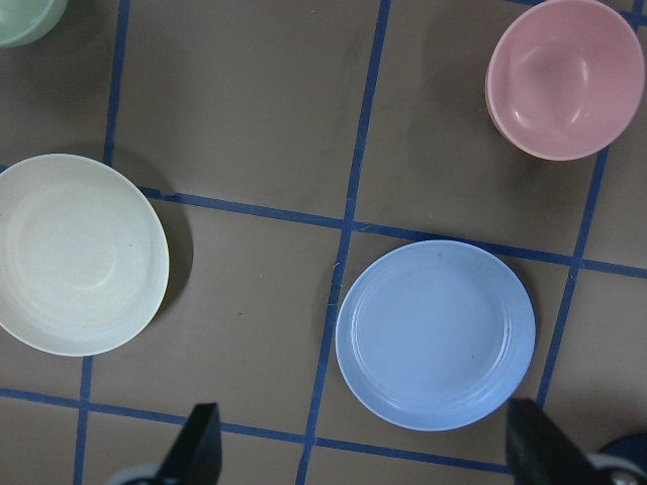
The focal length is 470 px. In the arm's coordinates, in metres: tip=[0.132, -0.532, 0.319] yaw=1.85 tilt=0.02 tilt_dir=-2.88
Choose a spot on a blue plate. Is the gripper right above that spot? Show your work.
Blue plate: pixel (435, 334)
Going straight down, the gripper lands at: (338, 269)
Offset right in the image ≈ 0.101 m
Offset up in the image ≈ -0.072 m
Image right, in the arm's axes = (cos(yaw), sin(yaw)) = (cos(1.85), sin(1.85)) = (-0.276, 0.961)
Image up, in the arm's axes = (-sin(yaw), cos(yaw)) = (-0.961, -0.276)
Move = offset right × image right + offset up × image up = 0.101 × (-0.276, 0.961) + (-0.072) × (-0.961, -0.276) = (0.041, 0.117) m
Target = tip + move = (0.132, -0.532) + (0.041, 0.117) = (0.173, -0.415) m
Length of the move = √(0.041² + 0.117²) = 0.124 m
Lined up (within 0.02 m)? 0.124 ≥ 0.02, so no
